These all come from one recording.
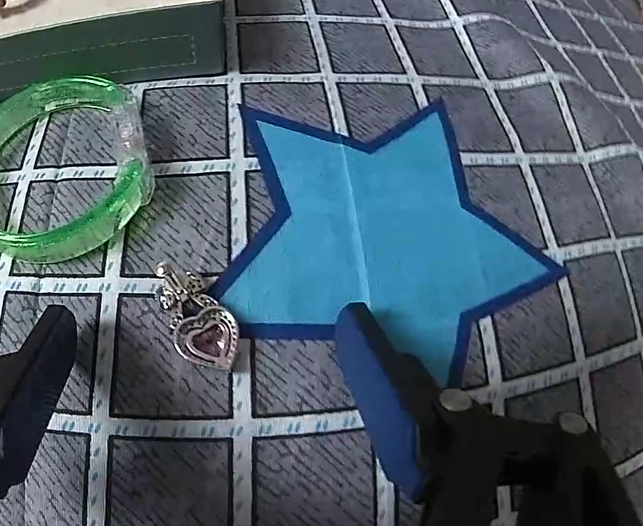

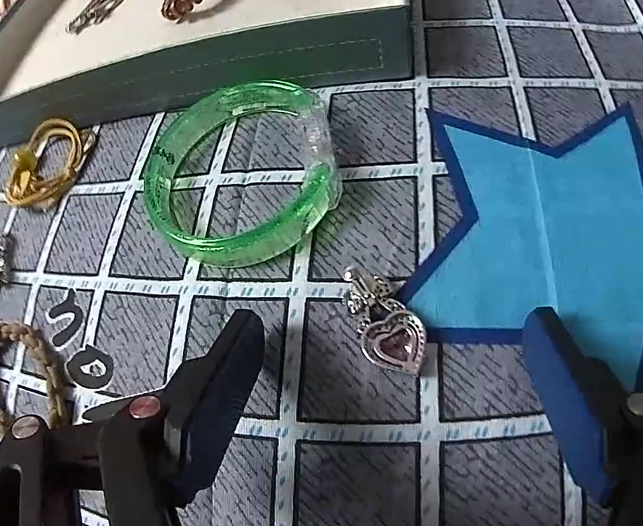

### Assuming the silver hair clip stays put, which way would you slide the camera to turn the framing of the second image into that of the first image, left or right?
Right

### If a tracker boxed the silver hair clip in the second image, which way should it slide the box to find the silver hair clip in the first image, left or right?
Left

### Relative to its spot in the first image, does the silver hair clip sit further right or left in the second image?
Right

